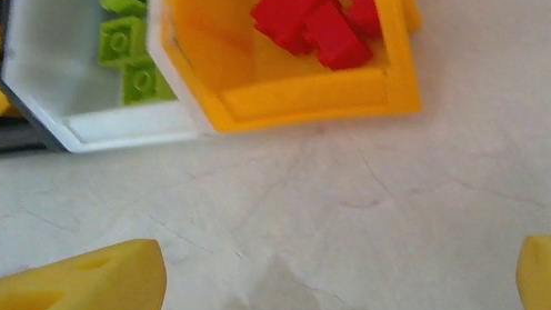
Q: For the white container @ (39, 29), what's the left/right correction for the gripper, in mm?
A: 191mm left
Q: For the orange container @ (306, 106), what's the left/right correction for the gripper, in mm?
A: 16mm left
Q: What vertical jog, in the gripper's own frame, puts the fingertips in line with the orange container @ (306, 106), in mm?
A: 32mm down
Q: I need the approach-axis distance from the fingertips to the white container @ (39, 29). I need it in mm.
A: 199mm
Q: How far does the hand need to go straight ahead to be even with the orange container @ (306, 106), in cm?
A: 13cm
